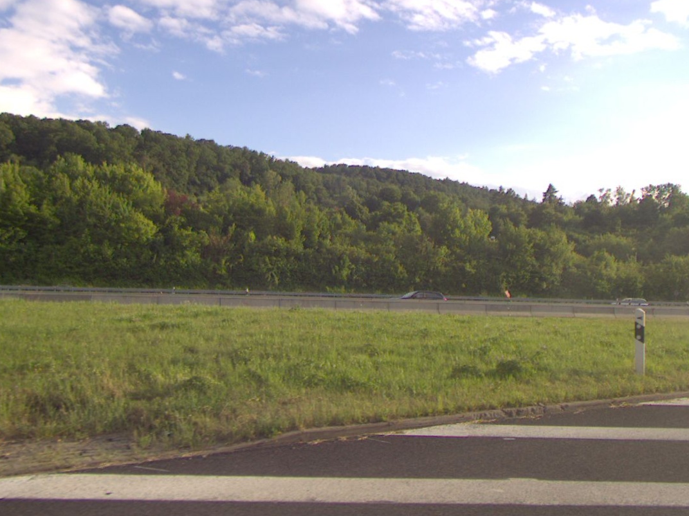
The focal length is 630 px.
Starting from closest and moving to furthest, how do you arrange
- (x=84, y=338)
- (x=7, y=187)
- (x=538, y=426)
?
(x=538, y=426) < (x=84, y=338) < (x=7, y=187)

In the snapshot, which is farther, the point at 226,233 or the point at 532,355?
the point at 226,233

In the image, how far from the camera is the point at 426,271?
3088 inches

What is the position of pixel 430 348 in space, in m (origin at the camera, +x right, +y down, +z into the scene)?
(1.39, 1.43, 10.44)

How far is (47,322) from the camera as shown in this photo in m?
9.95

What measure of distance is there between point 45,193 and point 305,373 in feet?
218

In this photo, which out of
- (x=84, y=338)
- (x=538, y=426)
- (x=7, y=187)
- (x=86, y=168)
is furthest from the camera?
(x=86, y=168)

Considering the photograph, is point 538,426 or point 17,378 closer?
point 538,426

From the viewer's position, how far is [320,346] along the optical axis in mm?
9765

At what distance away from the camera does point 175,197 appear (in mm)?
71967

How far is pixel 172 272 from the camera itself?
6616 cm

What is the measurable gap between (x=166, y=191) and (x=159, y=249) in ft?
30.7

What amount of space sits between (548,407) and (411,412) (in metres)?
2.02

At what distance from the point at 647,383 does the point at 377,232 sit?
71.4 m

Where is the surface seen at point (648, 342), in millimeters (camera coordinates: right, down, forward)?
(5800, 1561, 12578)

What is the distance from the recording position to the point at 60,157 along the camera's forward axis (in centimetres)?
7079

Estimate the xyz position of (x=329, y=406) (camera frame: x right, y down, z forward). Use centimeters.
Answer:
(-16, 142, 624)

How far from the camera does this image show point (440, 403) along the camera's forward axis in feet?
22.5

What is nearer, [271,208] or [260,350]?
[260,350]

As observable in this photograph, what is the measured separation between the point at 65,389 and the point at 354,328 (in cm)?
657

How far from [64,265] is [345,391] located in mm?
61943

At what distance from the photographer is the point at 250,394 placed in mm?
6702

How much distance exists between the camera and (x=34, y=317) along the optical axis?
433 inches
